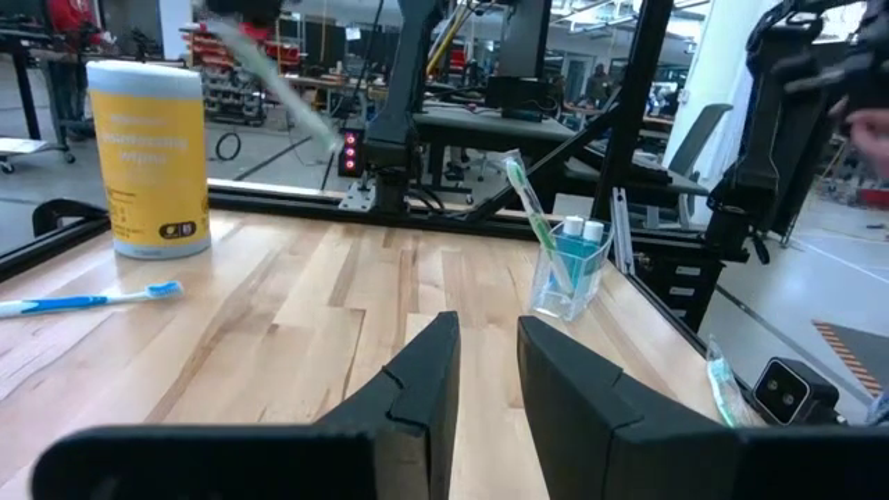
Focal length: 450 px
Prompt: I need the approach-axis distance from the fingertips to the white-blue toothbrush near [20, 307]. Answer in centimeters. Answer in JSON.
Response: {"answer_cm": 22.9}

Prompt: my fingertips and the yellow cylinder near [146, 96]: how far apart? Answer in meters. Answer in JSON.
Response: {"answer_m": 0.443}

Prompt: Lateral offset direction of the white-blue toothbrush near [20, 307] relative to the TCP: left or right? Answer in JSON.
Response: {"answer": "left"}

